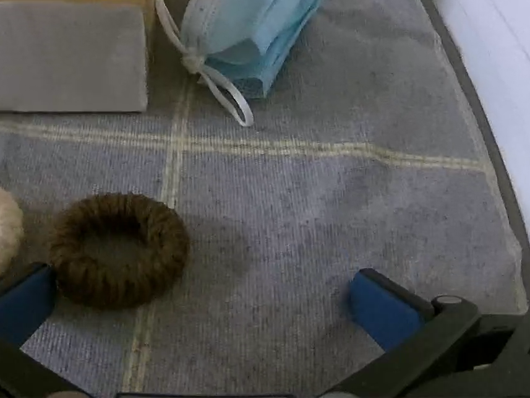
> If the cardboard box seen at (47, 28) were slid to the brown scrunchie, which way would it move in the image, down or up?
down
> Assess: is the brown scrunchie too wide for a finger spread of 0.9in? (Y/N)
Y.
